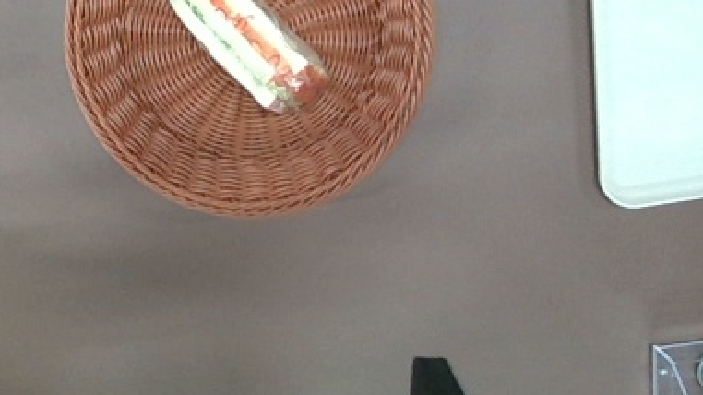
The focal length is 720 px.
**Sideways and up-down adjustment to point the claw at the sandwich? [mm] Return JSON. Count left and up as positive.**
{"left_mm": -5, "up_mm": 66}

**Distance from the jaw tips to the sandwich along the approach axis? [mm] Return JSON.**
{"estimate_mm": 375}

